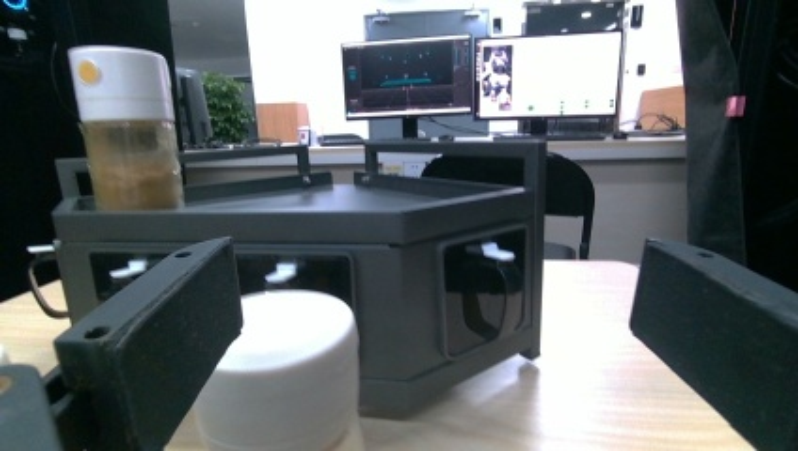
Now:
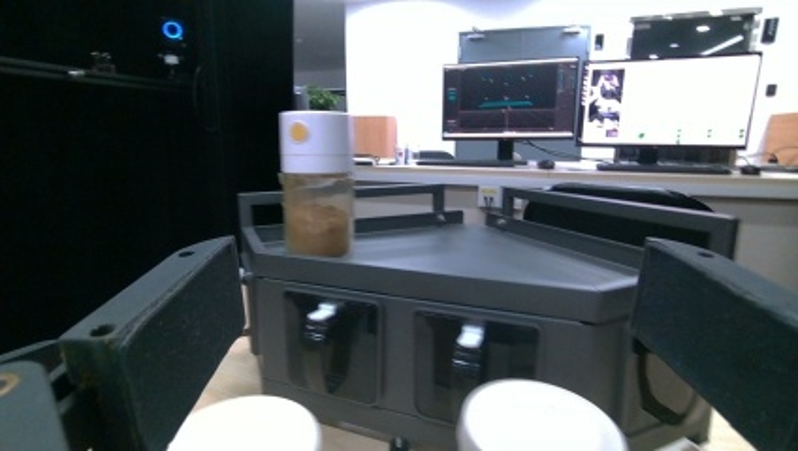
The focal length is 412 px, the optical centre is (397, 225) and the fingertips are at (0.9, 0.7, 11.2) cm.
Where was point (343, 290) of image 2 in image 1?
[155, 243]
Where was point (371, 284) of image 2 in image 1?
[184, 233]
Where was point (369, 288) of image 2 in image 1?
[182, 237]
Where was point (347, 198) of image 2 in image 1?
[163, 147]
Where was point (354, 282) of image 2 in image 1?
[166, 233]
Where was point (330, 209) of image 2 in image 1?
[144, 161]
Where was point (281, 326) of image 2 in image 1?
[91, 290]
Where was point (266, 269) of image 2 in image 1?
[70, 233]
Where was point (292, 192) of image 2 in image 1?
[95, 143]
